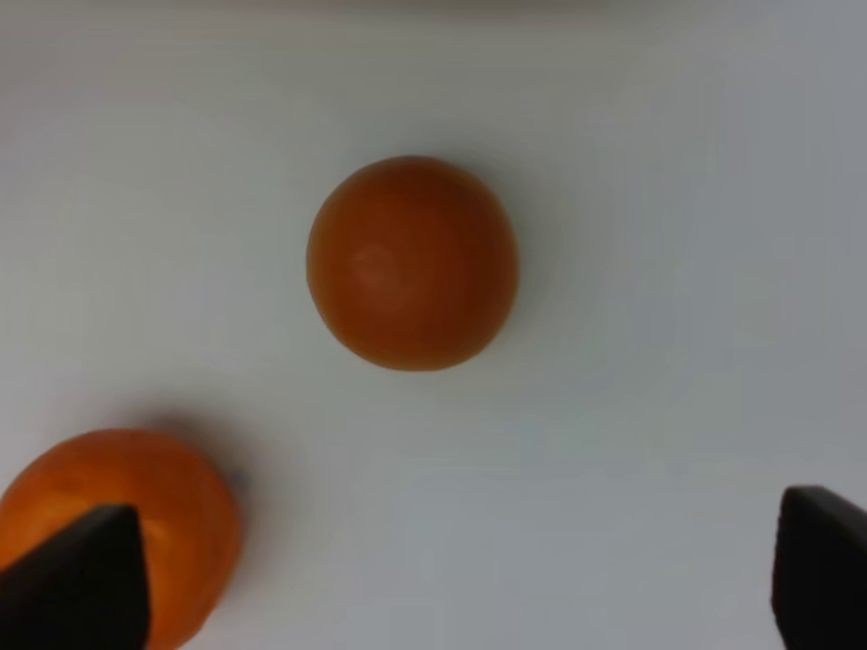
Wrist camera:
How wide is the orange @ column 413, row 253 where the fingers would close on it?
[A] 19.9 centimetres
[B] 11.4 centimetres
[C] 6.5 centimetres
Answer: [C] 6.5 centimetres
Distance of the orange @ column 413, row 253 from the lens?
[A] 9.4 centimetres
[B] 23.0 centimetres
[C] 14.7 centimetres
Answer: [B] 23.0 centimetres
